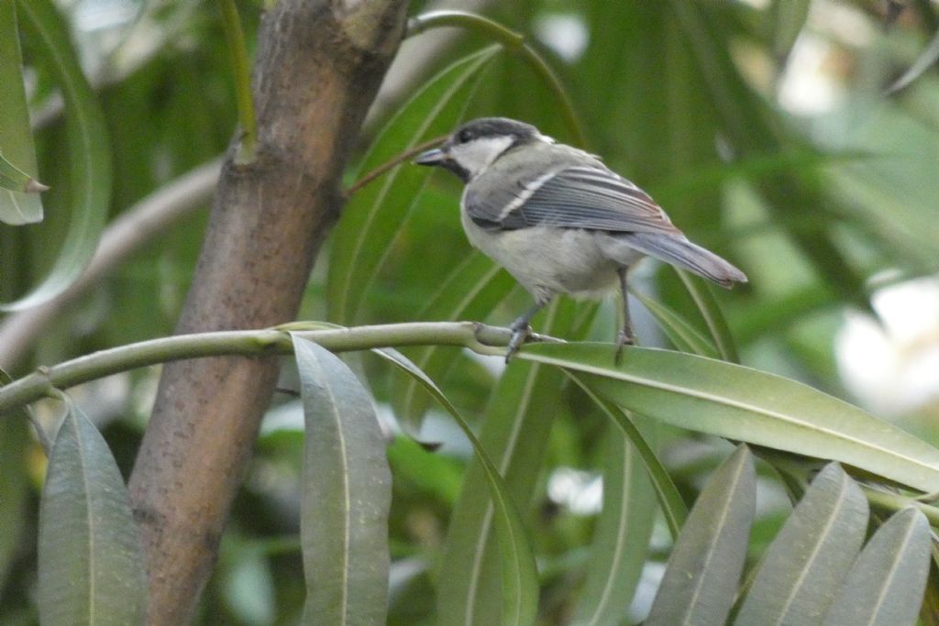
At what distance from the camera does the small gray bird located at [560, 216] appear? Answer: 612 mm
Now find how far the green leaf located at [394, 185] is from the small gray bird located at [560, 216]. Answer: 62 mm
